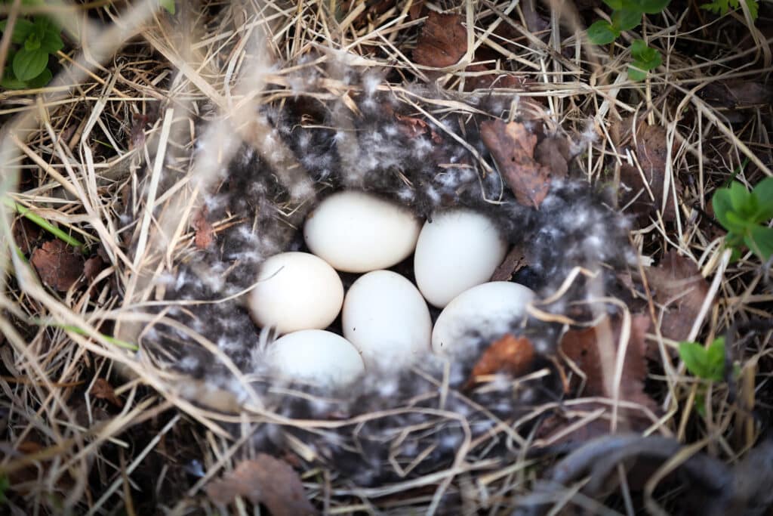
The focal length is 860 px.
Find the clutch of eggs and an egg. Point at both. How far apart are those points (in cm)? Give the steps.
Clutch of eggs: pixel (382, 292), depth ≈ 46.7 cm
Egg: pixel (361, 232), depth ≈ 47.1 cm
Difference in the image plane ≈ 3.5 cm
Depth difference = 47.1 − 46.7 = 0.4 cm
Straight-line distance = √(difference in the image plane² + depth difference²) = √(3.5² + 0.4²) = 3.5 cm
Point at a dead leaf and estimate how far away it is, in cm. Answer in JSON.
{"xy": [602, 382], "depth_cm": 38.2}
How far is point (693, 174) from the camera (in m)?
0.455
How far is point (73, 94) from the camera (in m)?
0.479
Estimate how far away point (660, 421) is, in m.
0.373
